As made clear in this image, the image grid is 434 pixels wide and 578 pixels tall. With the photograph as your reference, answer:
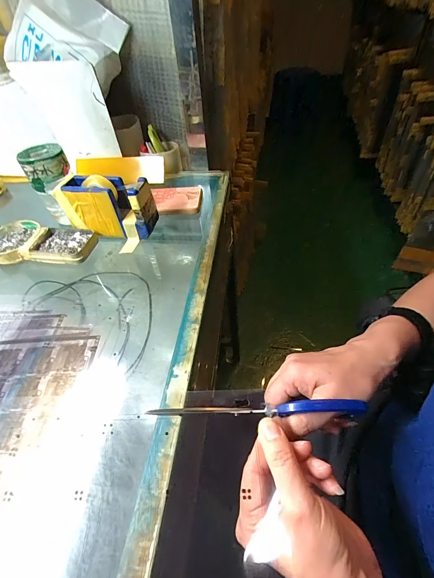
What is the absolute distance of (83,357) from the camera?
30.8cm

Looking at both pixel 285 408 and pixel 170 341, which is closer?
pixel 285 408

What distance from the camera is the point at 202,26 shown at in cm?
46.4

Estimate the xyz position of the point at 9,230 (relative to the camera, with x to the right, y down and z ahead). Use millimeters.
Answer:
(-348, -99, 474)

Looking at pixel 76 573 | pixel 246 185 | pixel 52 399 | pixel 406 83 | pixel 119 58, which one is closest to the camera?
pixel 76 573

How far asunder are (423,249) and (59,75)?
1.193 meters

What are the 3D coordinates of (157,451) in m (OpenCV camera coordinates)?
(-0.052, 0.140, 0.244)

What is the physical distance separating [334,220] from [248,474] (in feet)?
5.922

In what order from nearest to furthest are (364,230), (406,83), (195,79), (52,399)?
(52,399) → (195,79) → (406,83) → (364,230)

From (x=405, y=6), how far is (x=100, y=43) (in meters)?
1.630

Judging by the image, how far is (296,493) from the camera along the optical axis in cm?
18.6

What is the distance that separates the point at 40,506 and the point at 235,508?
0.459m

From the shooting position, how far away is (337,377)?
0.244 meters

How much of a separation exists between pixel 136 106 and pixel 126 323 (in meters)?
0.469

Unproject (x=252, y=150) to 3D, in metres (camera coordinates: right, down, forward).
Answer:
(0.198, -0.764, 1.559)

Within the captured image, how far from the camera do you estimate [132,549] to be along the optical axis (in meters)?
0.203

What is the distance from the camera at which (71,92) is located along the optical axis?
48.6cm

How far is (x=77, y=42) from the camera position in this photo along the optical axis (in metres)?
0.502

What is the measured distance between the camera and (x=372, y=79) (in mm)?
1663

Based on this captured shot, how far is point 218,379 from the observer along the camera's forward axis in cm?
112.0

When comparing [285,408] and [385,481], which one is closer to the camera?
[285,408]

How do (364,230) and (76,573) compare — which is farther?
(364,230)

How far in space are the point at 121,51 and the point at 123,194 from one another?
337mm
